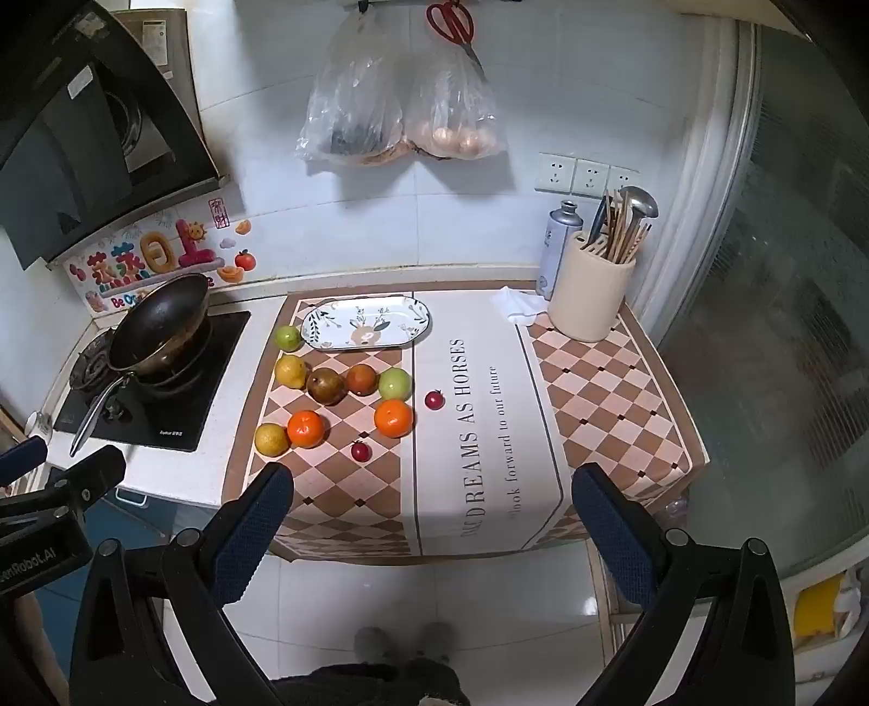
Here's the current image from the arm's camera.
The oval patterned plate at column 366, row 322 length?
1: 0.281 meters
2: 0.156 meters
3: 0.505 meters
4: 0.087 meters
1

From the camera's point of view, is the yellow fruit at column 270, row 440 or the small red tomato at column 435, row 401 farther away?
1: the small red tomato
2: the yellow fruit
1

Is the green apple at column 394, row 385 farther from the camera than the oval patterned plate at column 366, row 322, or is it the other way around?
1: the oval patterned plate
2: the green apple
1

